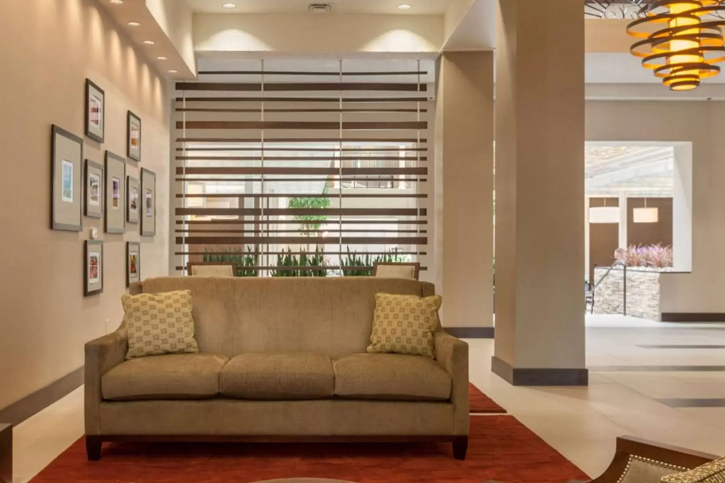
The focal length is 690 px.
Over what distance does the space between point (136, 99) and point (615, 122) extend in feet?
22.5

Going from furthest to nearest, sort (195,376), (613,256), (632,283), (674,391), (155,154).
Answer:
1. (613,256)
2. (632,283)
3. (155,154)
4. (674,391)
5. (195,376)

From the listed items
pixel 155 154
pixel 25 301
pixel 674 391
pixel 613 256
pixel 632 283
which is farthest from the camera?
pixel 613 256

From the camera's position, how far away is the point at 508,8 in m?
5.68

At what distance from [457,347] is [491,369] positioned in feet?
8.52

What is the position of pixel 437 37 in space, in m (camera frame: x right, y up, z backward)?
(0.88, 2.41, -8.21)

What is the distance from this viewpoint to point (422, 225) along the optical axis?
9099 millimetres

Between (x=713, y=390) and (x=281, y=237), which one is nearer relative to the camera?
(x=713, y=390)

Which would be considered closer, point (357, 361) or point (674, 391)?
point (357, 361)

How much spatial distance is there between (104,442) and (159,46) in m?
4.71

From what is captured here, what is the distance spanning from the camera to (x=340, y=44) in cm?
826

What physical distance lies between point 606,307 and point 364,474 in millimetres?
10207

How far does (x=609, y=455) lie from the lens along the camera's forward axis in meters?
3.57

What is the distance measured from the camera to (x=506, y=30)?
18.7 feet

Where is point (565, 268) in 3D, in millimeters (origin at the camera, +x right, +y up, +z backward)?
(1551, -207, -5364)

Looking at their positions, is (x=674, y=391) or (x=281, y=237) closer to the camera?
(x=674, y=391)

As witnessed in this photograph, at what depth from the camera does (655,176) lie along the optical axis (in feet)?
50.6

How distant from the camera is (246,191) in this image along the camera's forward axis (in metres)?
8.88

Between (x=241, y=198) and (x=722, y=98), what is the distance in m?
7.00

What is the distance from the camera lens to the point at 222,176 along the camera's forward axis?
29.1 feet

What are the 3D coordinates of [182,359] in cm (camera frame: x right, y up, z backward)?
(-95, -62, -358)

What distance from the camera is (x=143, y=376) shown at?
3363 mm

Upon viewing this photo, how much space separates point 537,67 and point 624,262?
865cm
